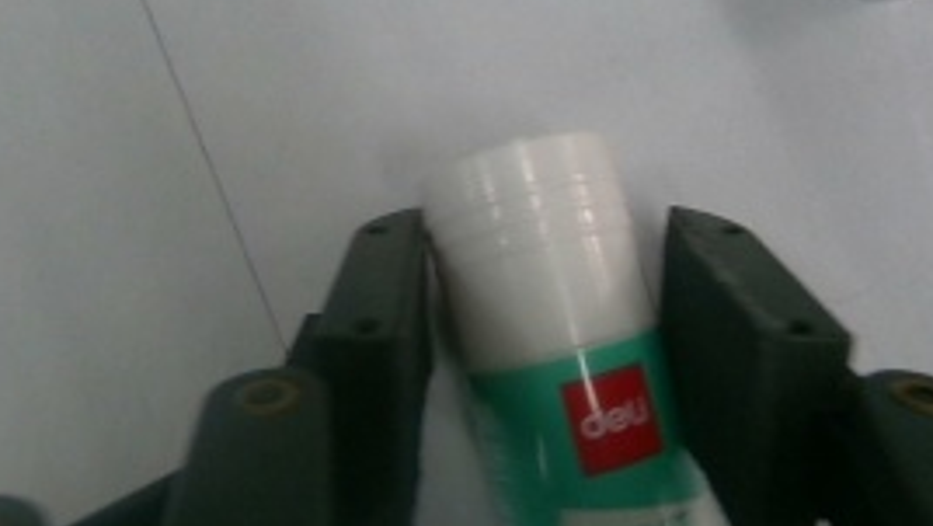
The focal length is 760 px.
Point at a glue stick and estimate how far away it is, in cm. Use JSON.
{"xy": [607, 499], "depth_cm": 8.4}
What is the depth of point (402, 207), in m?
0.11
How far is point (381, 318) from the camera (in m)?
0.07
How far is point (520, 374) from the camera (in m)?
0.09
